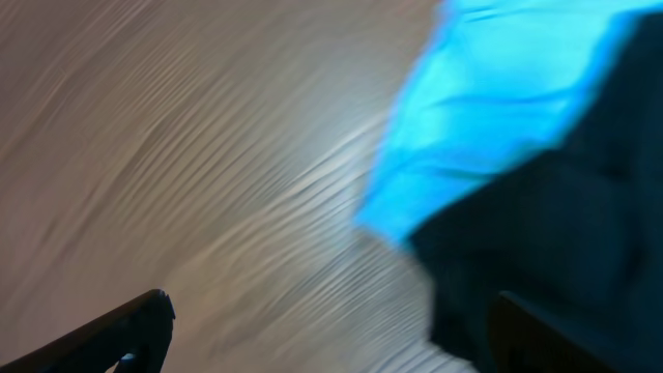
So how far away from us is the surface at (510, 98) in this picture in cm? Return JSON. -> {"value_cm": 23.9}
please estimate depth for the surface at (576, 256)
Use cm. Return JSON. -> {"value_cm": 23.5}
Which has the larger distance to the camera, the surface at (157, 29) or the surface at (646, 123)? Return JSON. -> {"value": "surface at (157, 29)"}
What is the depth value of the surface at (29, 239) in cm? Return JSON. -> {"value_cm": 35.3}
Estimate the distance that separates the surface at (510, 98) and the surface at (646, 123). Use cm. Return JSON. -> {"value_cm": 8.7}
Work out how far the surface at (22, 115) is from the camera's viewpoint. Use cm. Return JSON. -> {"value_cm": 34.5}
what is distance between the surface at (576, 256) and the surface at (453, 135)
Use cm. Return JSON. -> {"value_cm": 12.1}
